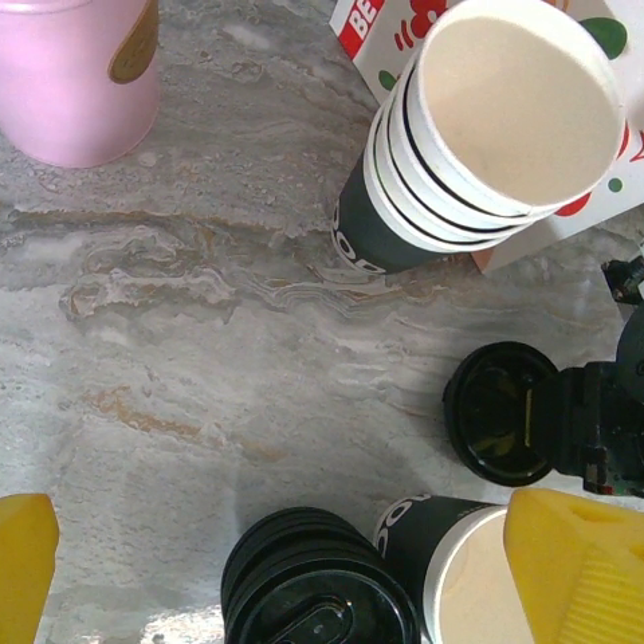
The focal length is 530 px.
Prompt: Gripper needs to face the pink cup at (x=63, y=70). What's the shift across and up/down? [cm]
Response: 9.7 centimetres left and 7.3 centimetres up

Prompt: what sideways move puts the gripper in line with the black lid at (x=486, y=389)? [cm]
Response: 13.3 centimetres right

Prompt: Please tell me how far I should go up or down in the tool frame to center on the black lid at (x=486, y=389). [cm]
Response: 11.0 centimetres down

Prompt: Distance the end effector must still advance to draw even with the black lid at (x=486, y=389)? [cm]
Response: Approximately 21.5 centimetres

